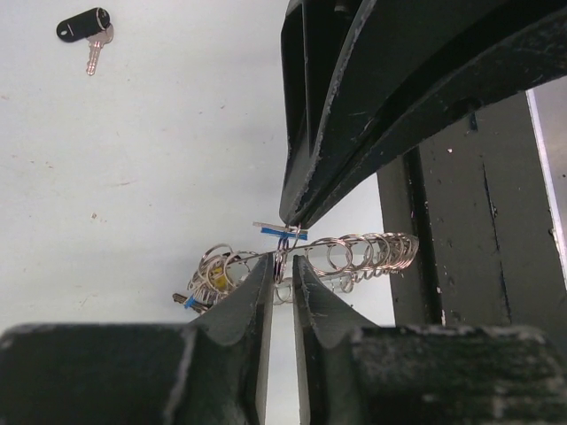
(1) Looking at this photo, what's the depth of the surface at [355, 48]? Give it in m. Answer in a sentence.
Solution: The surface at [355, 48] has a depth from the camera of 0.074 meters.
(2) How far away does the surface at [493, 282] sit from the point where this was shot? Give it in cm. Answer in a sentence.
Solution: The camera is separated from the surface at [493, 282] by 30.5 centimeters.
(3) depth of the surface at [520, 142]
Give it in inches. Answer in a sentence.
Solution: The depth of the surface at [520, 142] is 12.9 inches.
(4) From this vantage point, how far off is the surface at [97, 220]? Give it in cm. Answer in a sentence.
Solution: The camera is separated from the surface at [97, 220] by 29.0 centimeters.
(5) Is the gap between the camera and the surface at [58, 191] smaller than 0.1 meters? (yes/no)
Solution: No
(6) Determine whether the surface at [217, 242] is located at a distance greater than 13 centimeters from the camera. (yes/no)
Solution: Yes
